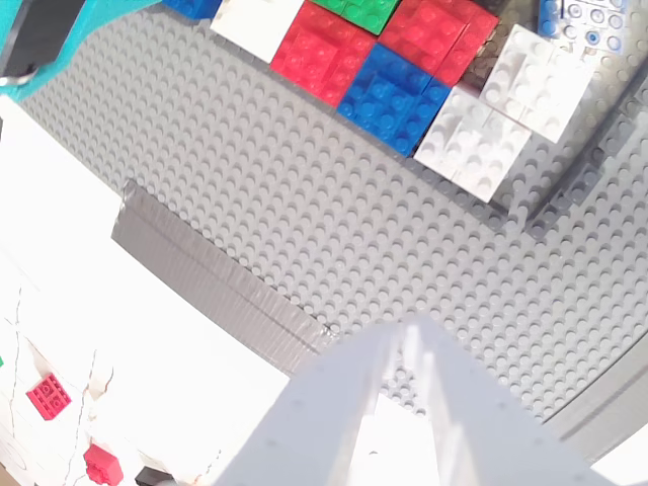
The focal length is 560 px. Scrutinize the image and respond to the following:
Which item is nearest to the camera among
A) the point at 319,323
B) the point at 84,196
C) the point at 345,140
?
the point at 345,140

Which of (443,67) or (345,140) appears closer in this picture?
(443,67)

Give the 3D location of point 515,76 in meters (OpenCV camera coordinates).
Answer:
(0.055, -0.050, 0.177)

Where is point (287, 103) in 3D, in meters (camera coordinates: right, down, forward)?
(-0.029, -0.051, 0.235)

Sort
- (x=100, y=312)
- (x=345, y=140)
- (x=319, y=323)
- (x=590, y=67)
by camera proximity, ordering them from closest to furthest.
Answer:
(x=590, y=67) < (x=345, y=140) < (x=319, y=323) < (x=100, y=312)

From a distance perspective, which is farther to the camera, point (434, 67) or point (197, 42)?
point (197, 42)

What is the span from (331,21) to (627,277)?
0.160 meters

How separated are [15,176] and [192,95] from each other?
185mm

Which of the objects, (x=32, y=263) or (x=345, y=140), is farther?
(x=32, y=263)

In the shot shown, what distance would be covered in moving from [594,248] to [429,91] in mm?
96

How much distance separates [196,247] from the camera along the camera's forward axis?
282 mm

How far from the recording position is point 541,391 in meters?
0.245

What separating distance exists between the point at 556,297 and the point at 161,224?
0.204 m

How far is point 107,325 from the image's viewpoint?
33.9cm

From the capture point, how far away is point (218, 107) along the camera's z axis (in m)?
0.247

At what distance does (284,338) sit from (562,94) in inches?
7.37

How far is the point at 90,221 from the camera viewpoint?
0.307 m

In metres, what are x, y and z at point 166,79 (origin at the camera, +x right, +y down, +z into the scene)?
(-0.093, -0.071, 0.252)

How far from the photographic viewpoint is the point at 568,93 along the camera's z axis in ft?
0.567

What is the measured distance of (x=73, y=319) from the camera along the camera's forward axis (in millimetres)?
355

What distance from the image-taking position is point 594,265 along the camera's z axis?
21.3cm

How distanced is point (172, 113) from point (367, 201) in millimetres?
108

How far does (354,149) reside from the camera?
23.1cm
